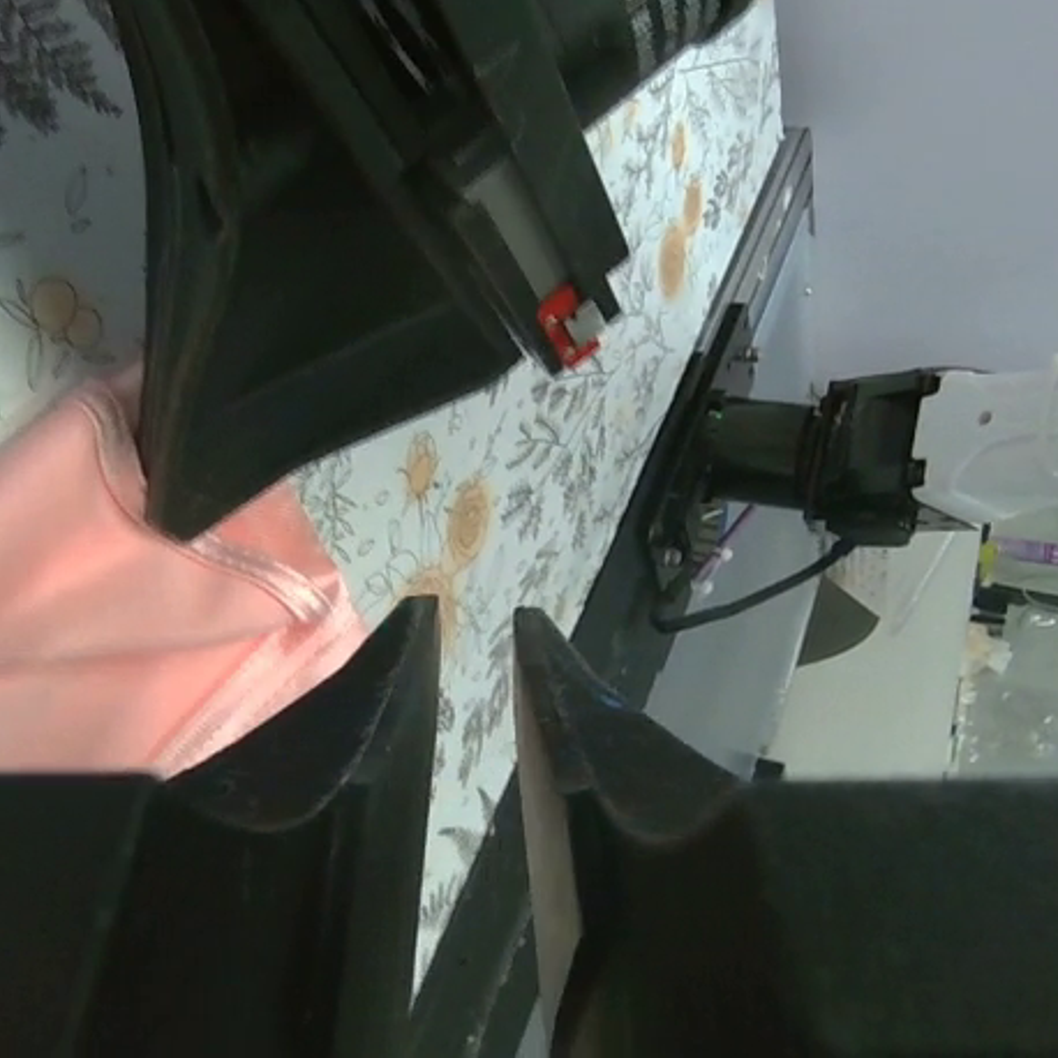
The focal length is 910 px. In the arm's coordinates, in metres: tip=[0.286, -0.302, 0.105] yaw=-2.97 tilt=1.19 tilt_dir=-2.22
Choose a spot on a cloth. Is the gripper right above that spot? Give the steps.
Cloth: pixel (33, 631)
Where the gripper would land: (120, 558)
Error right in the image ≈ -0.027 m
Error up in the image ≈ -0.006 m
Image right, in the arm's axes = (cos(yaw), sin(yaw)) = (cos(-2.97), sin(-2.97)) = (-0.985, -0.171)
Image up, in the arm's axes = (-sin(yaw), cos(yaw)) = (0.171, -0.985)
Move = error right * image right + error up * image up = -0.027 * (-0.985, -0.171) + (-0.006) * (0.171, -0.985) = (0.026, 0.011) m
New position = tip + move = (0.286, -0.302) + (0.026, 0.011) = (0.312, -0.291) m
Length of the move = sqrt(0.026^2 + 0.011^2) = 0.028 m
Lined up (within 0.02 m)? 0.028 >= 0.02, so no
